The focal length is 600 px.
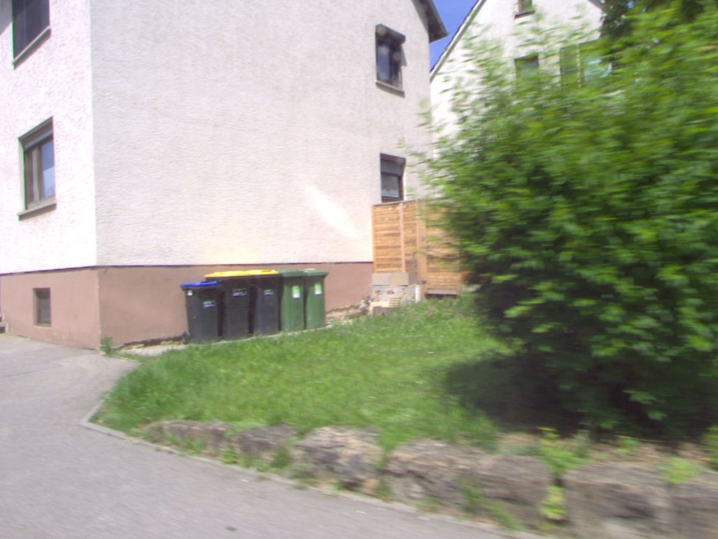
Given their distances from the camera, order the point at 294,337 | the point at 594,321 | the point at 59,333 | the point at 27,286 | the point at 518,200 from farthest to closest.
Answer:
the point at 27,286 > the point at 59,333 > the point at 294,337 > the point at 518,200 > the point at 594,321

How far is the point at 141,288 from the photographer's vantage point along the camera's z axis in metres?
9.12

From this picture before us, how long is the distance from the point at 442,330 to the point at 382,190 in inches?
208

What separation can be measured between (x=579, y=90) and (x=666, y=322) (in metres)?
1.45

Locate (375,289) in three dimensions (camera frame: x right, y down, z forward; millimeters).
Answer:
(368, 413, 13182)

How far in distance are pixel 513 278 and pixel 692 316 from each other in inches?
38.8

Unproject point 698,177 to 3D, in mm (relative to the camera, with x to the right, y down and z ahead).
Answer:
(1894, -494, 3271)

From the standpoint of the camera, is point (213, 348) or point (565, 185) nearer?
point (565, 185)

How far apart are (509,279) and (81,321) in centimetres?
765

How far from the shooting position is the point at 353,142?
12922mm

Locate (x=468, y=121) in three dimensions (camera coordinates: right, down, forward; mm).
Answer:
(725, -936, 3905)

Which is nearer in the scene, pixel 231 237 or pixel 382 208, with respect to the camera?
pixel 231 237

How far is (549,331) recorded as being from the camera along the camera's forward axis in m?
3.55

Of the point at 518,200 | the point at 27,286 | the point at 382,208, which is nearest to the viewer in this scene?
the point at 518,200

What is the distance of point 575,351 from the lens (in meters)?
3.69

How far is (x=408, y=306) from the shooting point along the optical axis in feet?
39.6

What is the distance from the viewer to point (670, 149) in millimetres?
3416

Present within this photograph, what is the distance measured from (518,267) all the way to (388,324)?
6822mm

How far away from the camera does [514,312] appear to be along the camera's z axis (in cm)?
379

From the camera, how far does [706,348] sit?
3.09 m

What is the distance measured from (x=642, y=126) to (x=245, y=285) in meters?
7.30

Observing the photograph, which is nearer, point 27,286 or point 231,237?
point 231,237

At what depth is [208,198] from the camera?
10.1 m
